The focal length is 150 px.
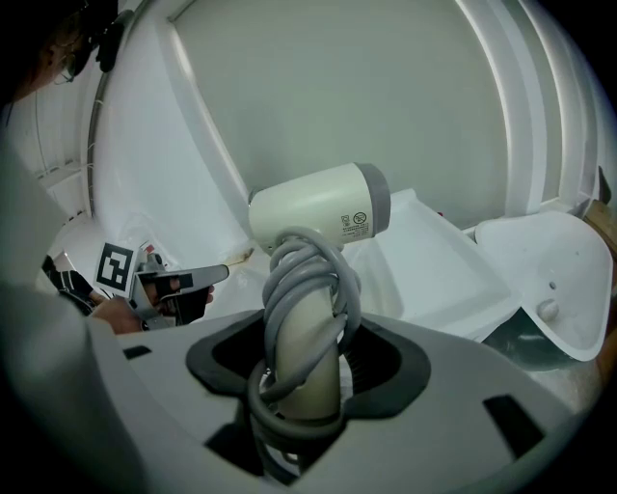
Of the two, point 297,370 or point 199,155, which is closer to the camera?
point 297,370

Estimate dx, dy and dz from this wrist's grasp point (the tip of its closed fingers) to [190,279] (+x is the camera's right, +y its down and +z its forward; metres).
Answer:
(-0.154, -0.002, 0.056)

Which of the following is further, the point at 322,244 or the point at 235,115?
the point at 235,115

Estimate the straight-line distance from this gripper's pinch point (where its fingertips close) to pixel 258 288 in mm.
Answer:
604

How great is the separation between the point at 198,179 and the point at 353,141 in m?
0.74

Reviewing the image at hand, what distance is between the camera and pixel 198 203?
0.65 metres

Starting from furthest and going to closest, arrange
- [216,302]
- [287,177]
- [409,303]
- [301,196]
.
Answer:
1. [287,177]
2. [216,302]
3. [409,303]
4. [301,196]

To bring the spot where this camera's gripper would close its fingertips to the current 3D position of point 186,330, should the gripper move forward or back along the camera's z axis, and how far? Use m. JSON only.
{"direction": "back", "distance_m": 0.050}

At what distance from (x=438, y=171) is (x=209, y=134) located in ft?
3.76

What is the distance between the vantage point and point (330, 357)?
0.07 meters

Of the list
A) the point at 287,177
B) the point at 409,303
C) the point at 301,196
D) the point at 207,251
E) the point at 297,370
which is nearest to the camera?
the point at 297,370

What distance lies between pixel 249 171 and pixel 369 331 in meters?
0.81

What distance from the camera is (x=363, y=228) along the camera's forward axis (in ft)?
0.37

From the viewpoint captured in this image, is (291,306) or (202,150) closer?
(291,306)

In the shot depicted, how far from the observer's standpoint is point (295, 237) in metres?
0.10

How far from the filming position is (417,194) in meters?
0.60

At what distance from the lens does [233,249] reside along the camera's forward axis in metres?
0.77

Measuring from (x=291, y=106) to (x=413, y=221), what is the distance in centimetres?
66.5

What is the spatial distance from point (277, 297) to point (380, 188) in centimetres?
11.3

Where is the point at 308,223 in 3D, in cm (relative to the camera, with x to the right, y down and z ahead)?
(-0.1, -1.5, 11.2)

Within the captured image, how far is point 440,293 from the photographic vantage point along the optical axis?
20.6 centimetres

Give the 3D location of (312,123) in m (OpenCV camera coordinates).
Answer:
(0.016, -0.509, 0.520)

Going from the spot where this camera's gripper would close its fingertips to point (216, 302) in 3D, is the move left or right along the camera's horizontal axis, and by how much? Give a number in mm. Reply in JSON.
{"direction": "left", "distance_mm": 352}

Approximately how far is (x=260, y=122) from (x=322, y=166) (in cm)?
35.9

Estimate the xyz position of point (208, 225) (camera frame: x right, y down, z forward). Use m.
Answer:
(-0.561, -0.094, 0.718)

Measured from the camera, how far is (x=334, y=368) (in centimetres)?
6.7

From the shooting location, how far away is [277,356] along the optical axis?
0.08 meters
